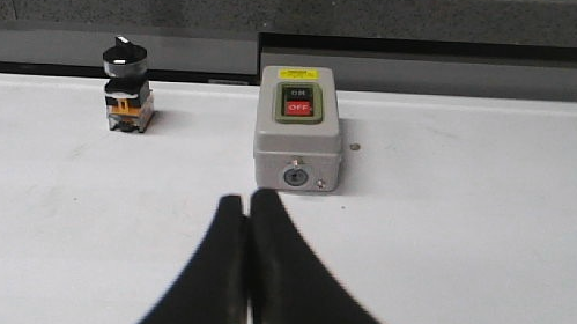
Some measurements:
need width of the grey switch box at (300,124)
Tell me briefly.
Side to side, the width of the grey switch box at (300,124) is about 0.058 metres.
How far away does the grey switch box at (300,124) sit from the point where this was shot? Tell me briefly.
The range from the camera to the grey switch box at (300,124) is 0.387 metres.
